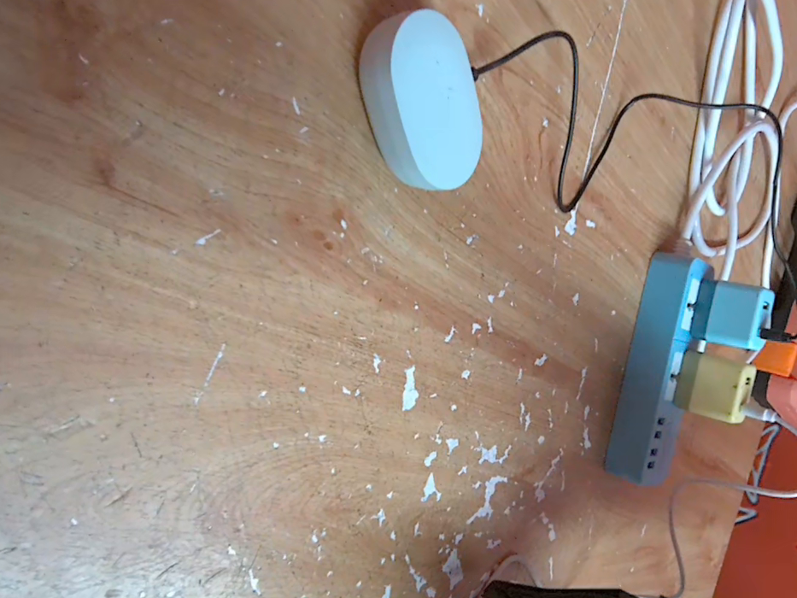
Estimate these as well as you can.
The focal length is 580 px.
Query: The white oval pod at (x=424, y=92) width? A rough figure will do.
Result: About 4 cm.
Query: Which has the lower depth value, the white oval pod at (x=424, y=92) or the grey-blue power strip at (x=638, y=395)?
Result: The white oval pod.
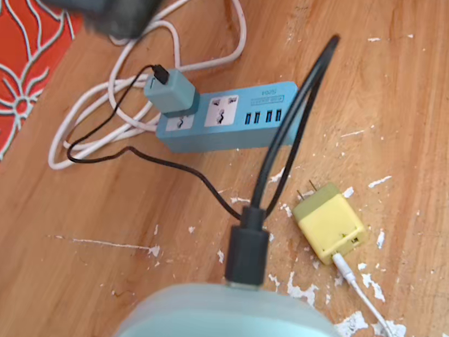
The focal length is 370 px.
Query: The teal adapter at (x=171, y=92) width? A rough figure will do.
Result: About 5 cm.
